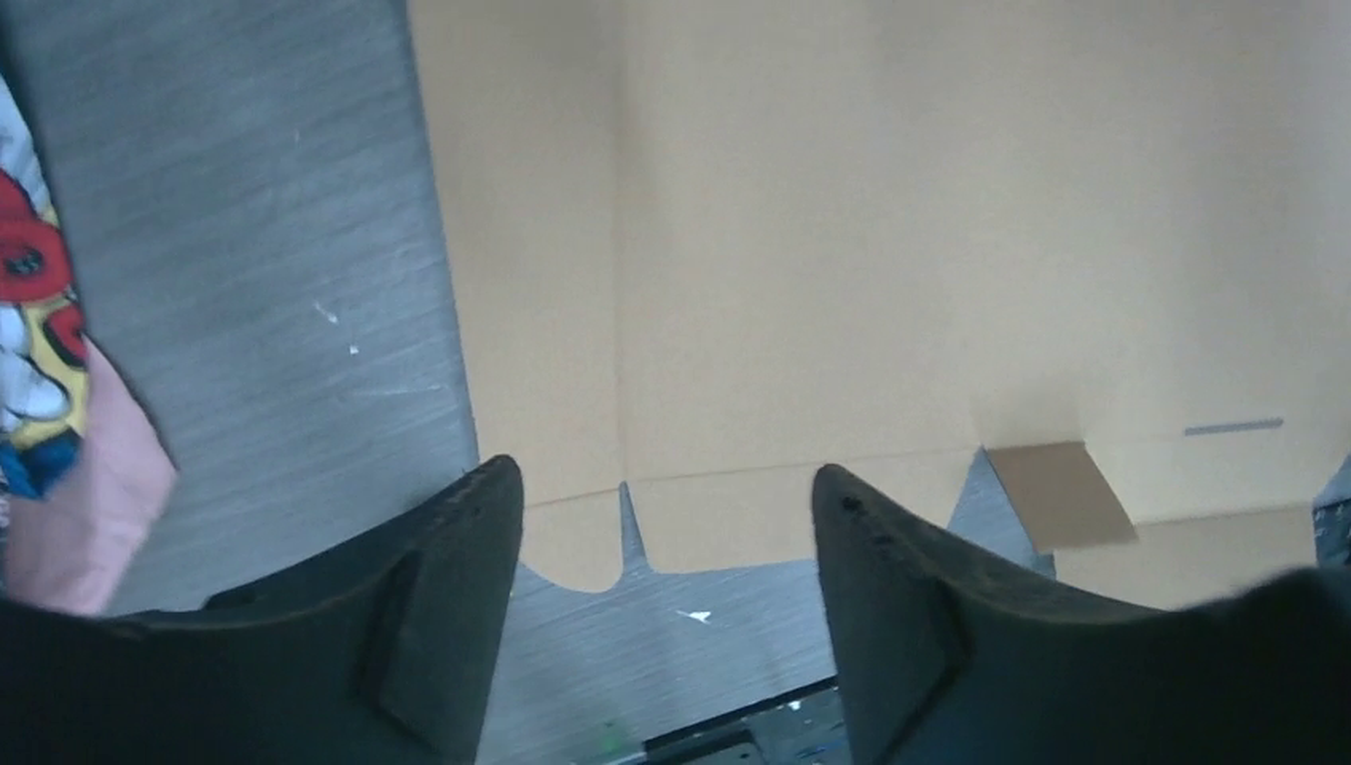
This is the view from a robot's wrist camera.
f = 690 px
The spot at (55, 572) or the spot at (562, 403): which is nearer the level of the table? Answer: the spot at (562, 403)
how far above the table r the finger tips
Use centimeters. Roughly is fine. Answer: 13 centimeters
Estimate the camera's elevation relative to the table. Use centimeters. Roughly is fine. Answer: 24 centimeters
